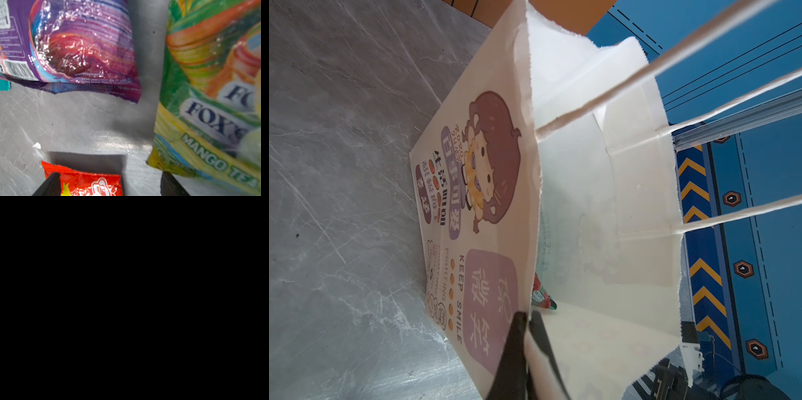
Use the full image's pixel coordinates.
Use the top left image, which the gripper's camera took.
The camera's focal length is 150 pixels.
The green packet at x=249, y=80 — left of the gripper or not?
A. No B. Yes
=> A
